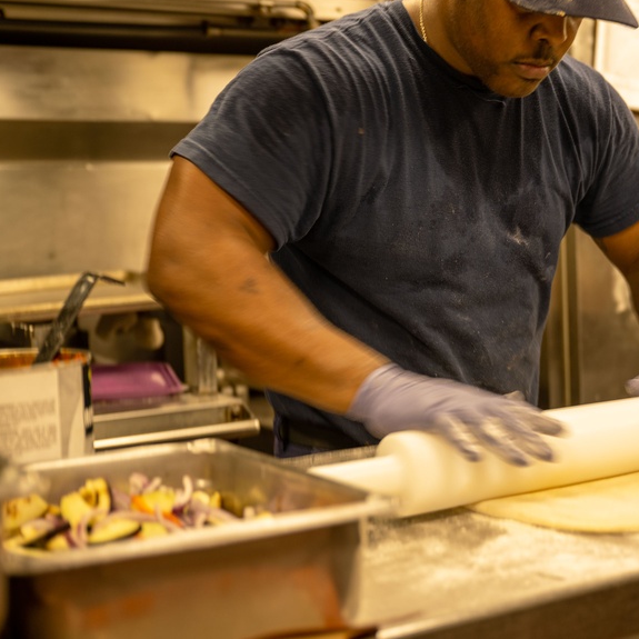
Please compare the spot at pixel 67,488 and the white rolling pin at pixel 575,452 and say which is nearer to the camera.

The spot at pixel 67,488

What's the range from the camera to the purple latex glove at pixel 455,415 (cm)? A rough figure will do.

Approximately 159 cm

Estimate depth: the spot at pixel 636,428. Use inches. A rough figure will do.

Approximately 67 in

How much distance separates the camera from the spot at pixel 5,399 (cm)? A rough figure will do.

Approximately 168 cm

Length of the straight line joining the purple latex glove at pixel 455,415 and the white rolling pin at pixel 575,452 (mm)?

Approximately 139 mm

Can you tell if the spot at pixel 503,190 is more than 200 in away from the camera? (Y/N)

N

